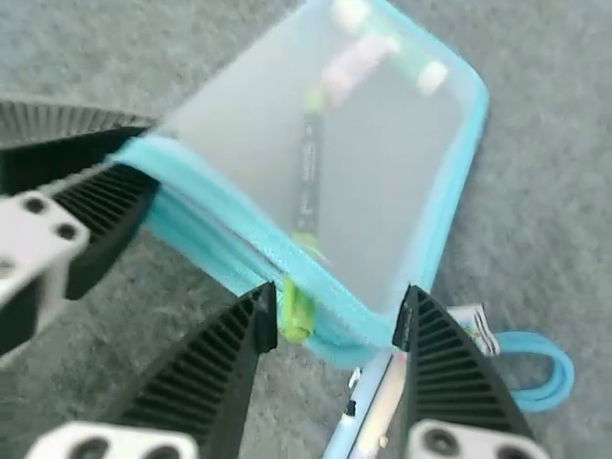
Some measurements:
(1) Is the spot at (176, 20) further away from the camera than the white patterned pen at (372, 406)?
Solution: Yes.
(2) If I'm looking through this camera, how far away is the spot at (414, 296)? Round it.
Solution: 12 centimetres.
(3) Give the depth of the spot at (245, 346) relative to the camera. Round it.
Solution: 10 centimetres.
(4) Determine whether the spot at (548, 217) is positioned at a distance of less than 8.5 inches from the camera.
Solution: No.
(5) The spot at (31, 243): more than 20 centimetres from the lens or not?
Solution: No.
